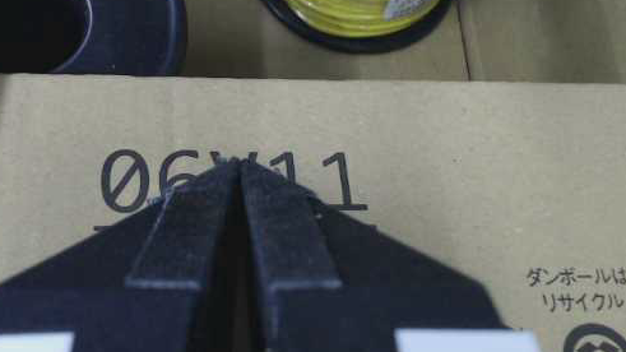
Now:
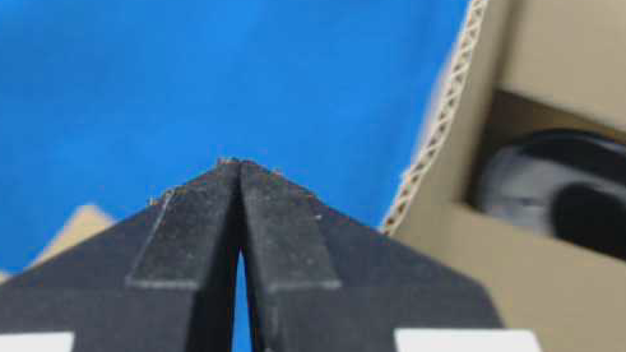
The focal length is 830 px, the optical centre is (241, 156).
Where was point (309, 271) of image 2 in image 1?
on the gripper
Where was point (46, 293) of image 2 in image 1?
on the gripper
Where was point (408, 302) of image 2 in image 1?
on the gripper
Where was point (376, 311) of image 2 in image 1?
on the gripper
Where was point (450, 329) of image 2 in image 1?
on the gripper
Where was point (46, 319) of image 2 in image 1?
on the gripper
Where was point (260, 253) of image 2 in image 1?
on the gripper
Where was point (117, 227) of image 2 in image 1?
on the gripper
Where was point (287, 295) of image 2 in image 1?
on the gripper
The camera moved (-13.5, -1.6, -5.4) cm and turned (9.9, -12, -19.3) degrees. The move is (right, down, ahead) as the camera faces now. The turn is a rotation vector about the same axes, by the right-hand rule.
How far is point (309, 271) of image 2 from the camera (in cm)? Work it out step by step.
Same point in image 1: it moves with the camera, so can't triangulate
Depth ≈ 10.1 cm
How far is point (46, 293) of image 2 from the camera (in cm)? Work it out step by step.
Same point in image 1: it moves with the camera, so can't triangulate
Depth ≈ 9.6 cm
